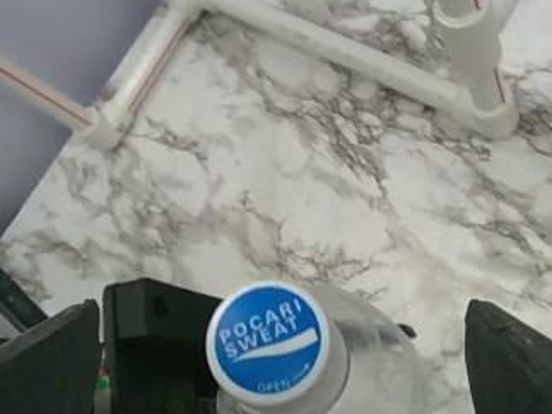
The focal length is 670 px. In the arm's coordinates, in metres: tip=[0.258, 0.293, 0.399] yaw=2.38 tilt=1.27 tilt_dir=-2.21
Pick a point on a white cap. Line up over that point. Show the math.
White cap: at (276, 353)
Where the gripper would land: (289, 323)
Error right in the image ≈ -0.004 m
Error up in the image ≈ -0.006 m
Image right, in the arm's axes = (cos(yaw), sin(yaw)) = (cos(2.38), sin(2.38)) = (-0.724, 0.690)
Image up, in the arm's axes = (-sin(yaw), cos(yaw)) = (-0.690, -0.724)
Move = error right · image right + error up · image up = -0.004 · (-0.724, 0.690) + (-0.006) · (-0.690, -0.724) = (0.007, 0.002) m
Goal = tip + move = (0.258, 0.293) + (0.007, 0.002) = (0.265, 0.295) m
Distance to move = √(0.007² + 0.002²) = 0.007 m
Lined up before moving (within 0.02 m)? 0.007 < 0.02, so yes
